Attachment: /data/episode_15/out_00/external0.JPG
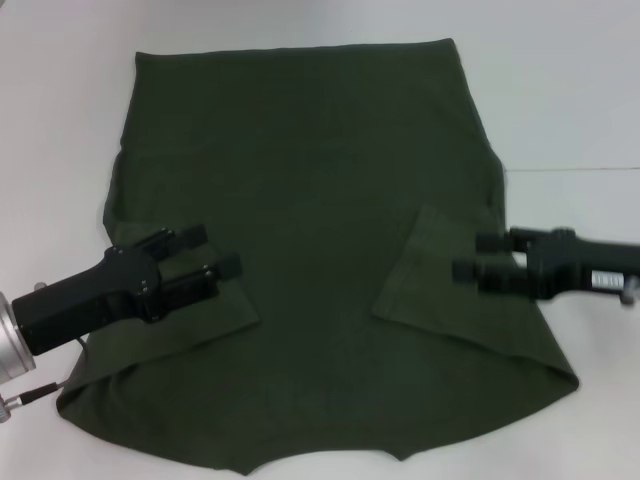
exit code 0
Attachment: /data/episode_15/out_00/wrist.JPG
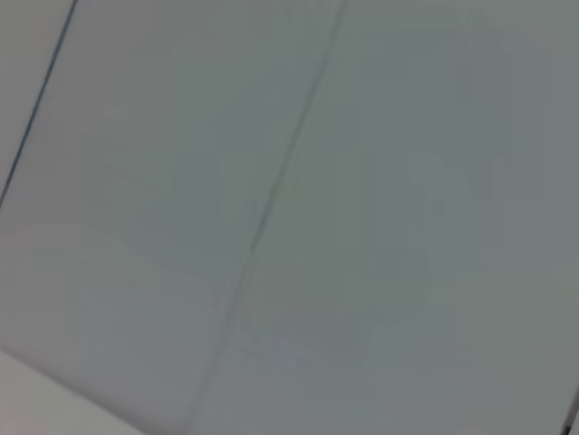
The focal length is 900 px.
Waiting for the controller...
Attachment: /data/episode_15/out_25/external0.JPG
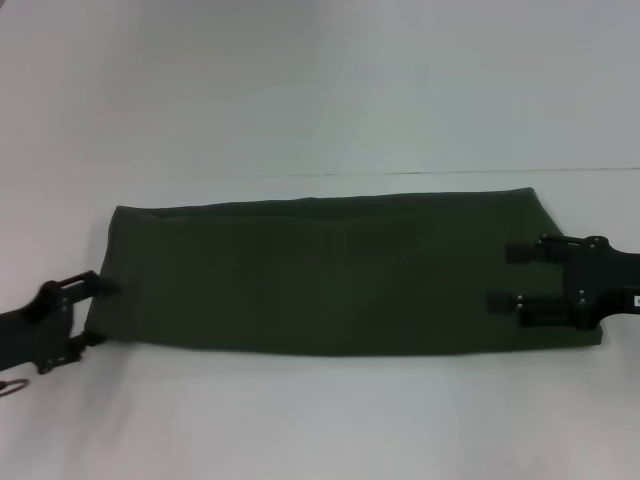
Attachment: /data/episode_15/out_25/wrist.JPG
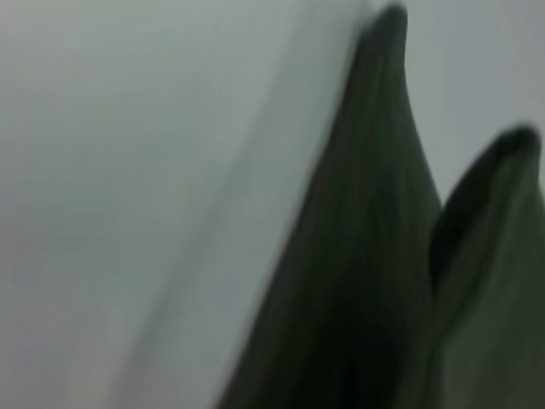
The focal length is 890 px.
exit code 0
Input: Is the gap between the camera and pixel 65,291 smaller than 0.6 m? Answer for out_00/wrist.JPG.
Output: No.
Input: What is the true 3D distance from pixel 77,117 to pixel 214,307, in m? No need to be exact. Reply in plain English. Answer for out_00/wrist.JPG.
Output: As the crow flies, pixel 77,117 to pixel 214,307 is 0.30 m.
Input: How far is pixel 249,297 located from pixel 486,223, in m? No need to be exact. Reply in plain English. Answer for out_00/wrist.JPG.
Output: From pixel 249,297 to pixel 486,223 it is 0.25 m.
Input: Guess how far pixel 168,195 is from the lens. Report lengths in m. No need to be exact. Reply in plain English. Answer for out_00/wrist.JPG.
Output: The z-distance from the camera to pixel 168,195 is 1.00 m.
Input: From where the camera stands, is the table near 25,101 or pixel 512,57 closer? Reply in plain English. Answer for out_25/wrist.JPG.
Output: Looking at the table near 25,101 and pixel 512,57, the camera sits closer to the table near 25,101.
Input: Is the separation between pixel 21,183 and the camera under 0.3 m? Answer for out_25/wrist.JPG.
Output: Yes.
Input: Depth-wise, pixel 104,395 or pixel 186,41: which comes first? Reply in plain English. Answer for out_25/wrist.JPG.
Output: For pixel 104,395 versus pixel 186,41, closer to the camera is pixel 104,395.
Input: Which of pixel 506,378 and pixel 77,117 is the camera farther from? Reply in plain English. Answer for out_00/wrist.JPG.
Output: Depth comparison of pixel 506,378 and pixel 77,117: the farther is pixel 77,117.
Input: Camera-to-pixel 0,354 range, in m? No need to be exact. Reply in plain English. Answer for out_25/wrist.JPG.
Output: The camera sees pixel 0,354 at a depth of 0.14 m.
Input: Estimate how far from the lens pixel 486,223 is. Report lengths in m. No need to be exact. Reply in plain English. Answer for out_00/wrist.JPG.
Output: Relative to the camera, pixel 486,223 sits at a depth of 0.85 m.
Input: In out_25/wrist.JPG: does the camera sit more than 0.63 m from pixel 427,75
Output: No.
